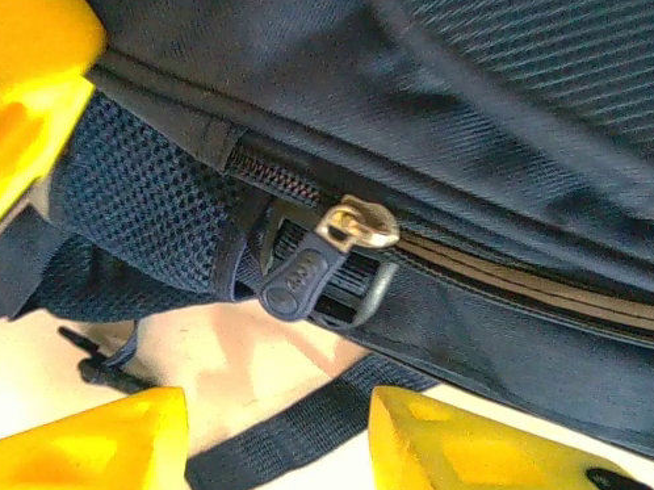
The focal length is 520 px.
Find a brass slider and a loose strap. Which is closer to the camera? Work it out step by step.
Brass slider: at (360, 229), depth: about 10.8 cm
Loose strap: at (288, 439), depth: about 22.3 cm
Compare the depths: 10.8 < 22.3
Closer to the camera: brass slider
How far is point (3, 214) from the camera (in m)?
0.119
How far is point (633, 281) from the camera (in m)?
0.100
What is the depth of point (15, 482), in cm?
6.2
